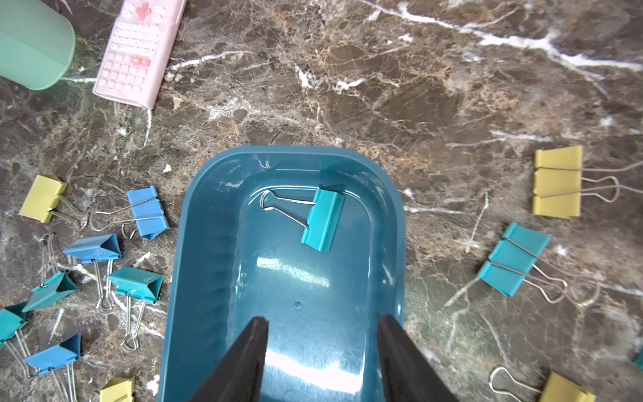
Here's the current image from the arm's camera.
**Question:** Give the straight-line distance between the yellow clip at column 121, row 388 and the tool tip. Use cm. Roughly is fine. Spell it out.
**Answer:** twenty-eight centimetres

**Question:** What distance along the pointing axis separates the jaws from the teal binder clip at column 320, row 225 in cm? Roughly is fine. Spell it out.
**Answer:** eleven centimetres

**Question:** gripper axis vs the teal binder clip at column 320, row 225: inside 4.8 centimetres? True or false?
**Answer:** true

